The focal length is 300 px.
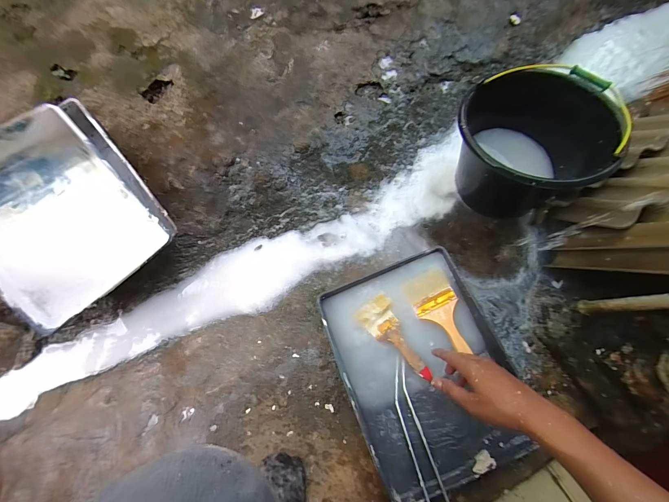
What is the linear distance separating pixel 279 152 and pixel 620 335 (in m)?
0.775

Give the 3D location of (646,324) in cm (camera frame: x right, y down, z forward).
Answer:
(60.4, 14.2, 57.2)

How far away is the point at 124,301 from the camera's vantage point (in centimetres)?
66.2

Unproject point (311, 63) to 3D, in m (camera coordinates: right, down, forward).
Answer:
(-0.061, -0.487, 0.769)

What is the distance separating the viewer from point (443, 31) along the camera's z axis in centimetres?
82.6

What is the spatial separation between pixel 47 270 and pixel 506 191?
0.956 meters

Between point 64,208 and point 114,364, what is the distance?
0.344 metres

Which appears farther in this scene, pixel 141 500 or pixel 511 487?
pixel 511 487

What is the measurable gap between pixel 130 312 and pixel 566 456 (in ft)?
2.599

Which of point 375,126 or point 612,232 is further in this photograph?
point 375,126

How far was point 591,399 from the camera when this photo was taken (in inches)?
20.96

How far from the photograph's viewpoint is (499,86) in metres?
0.621

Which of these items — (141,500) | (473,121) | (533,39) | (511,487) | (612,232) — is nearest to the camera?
(141,500)

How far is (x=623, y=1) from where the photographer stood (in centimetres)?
91.7

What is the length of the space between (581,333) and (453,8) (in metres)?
0.899

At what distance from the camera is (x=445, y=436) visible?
493mm

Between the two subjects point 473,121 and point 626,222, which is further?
point 473,121

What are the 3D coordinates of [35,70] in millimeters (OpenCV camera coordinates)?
(-795, -480, 786)

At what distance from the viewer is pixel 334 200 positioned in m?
0.716

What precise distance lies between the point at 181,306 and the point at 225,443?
29.7 cm

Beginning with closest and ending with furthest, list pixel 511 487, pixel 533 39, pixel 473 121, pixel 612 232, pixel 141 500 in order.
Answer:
pixel 141 500, pixel 511 487, pixel 612 232, pixel 473 121, pixel 533 39

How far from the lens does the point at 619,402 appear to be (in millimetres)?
518

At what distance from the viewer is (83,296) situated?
1.833ft
